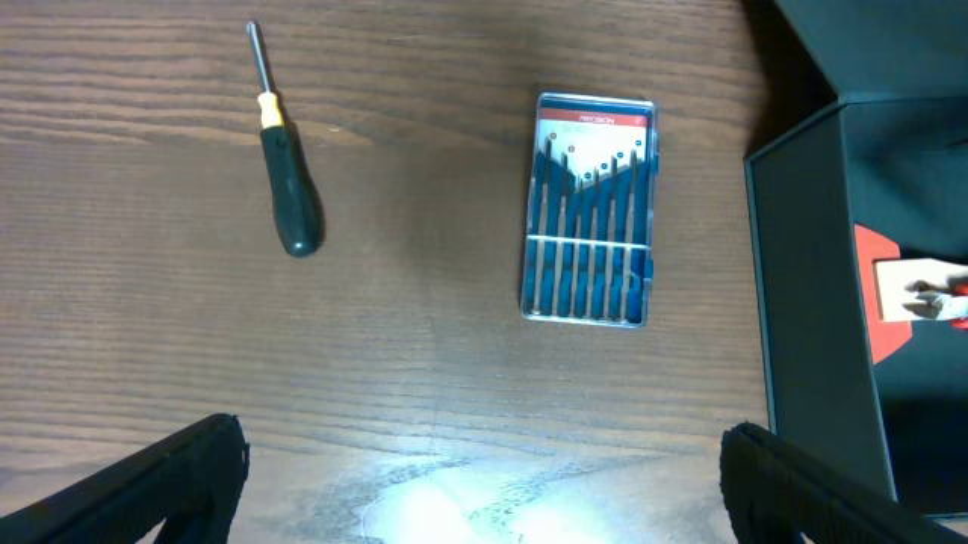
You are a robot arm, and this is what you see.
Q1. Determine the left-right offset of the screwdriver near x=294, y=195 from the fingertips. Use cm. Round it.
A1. left: 11 centimeters

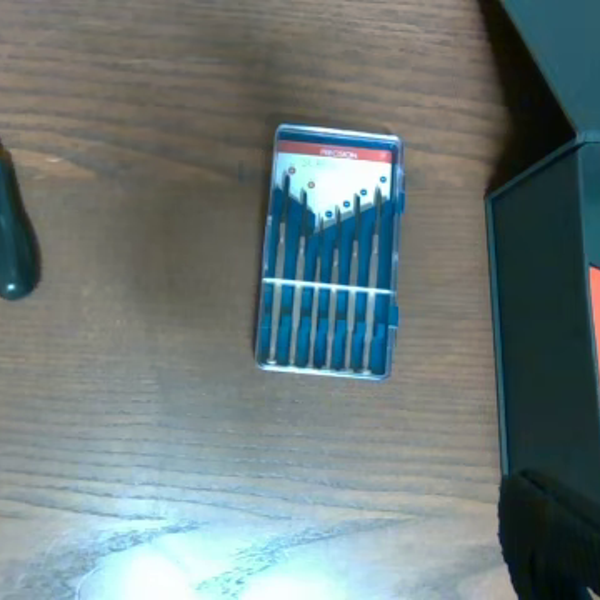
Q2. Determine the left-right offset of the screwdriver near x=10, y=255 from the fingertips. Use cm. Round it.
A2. left: 12 centimeters

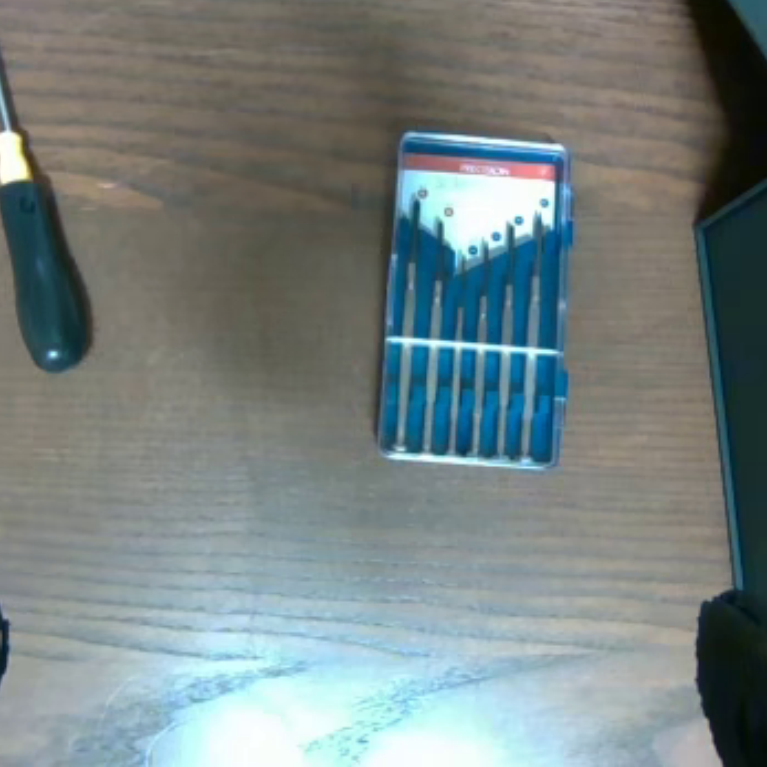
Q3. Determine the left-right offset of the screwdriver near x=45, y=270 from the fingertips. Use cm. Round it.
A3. left: 12 centimeters

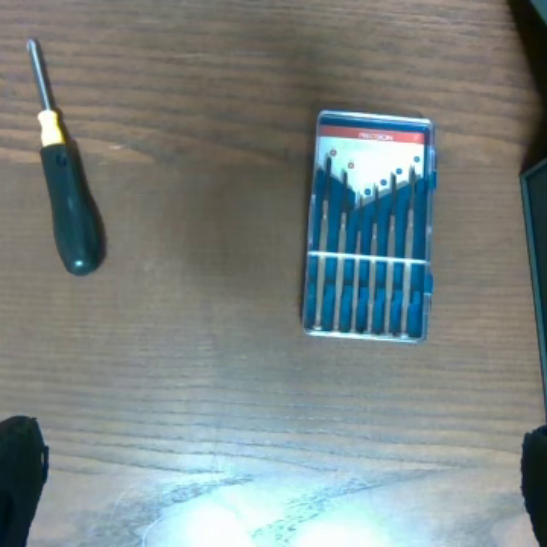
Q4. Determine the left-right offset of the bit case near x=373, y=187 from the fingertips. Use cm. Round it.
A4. right: 5 centimeters

